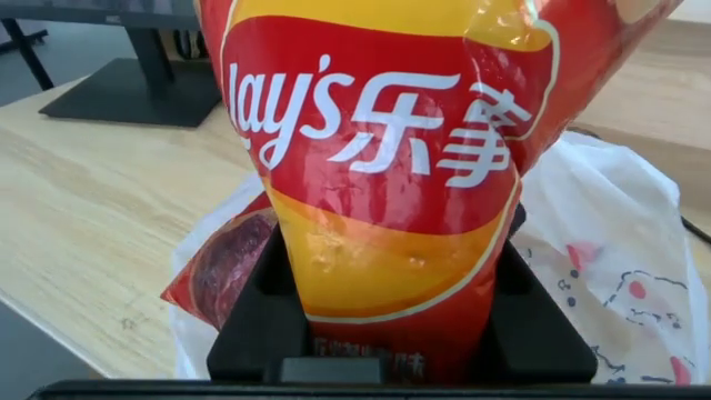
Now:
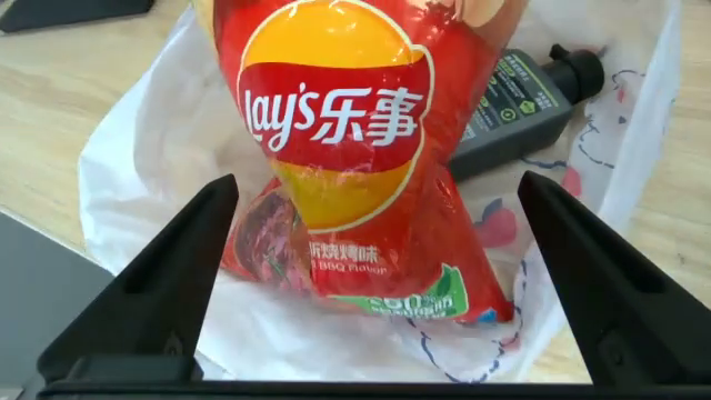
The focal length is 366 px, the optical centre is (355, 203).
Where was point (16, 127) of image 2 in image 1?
[40, 209]
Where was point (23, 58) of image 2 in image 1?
[63, 143]
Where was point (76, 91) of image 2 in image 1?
[113, 185]
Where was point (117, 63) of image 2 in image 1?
[161, 167]
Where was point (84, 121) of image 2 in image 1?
[119, 217]
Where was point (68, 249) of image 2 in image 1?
[77, 358]
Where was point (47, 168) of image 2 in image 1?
[68, 259]
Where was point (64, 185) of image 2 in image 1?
[85, 281]
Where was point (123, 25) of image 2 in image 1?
[172, 133]
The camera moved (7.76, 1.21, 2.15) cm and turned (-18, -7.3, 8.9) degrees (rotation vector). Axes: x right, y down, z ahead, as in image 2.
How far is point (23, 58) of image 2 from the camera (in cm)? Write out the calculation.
Same point in image 1: (63, 143)
Lens distortion: small
With the camera's turn undone = (63, 143) rotated by (18, 7.3, -8.9) degrees = (99, 71)
Shift in x = 99 − 23 = 76 px
Pixels from centre = 99 − 355 = -256 px
Depth = (focal length × move right − pixels from centre × move ahead) ÷ shift = (366 × 7.76 − (-256) × 2.15) ÷ 76 = (2840.16 − (-550.4)) ÷ 76 = 3390.56 ÷ 76 = 44.6 cm
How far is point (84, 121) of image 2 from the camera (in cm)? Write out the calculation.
Same point in image 1: (119, 217)
Lens distortion: small
With the camera's turn undone = (119, 217) rotated by (18, 7.3, -8.9) degrees = (172, 135)
Shift in x = 172 − 84 = 88 px
Pixels from centre = 172 − 355 = -183 px
Depth = (focal length × move right − pixels from centre × move ahead) ÷ shift = (366 × 7.76 − (-183) × 2.15) ÷ 88 = (2840.16 − (-393.45)) ÷ 88 = 3233.61 ÷ 88 = 36.7 cm
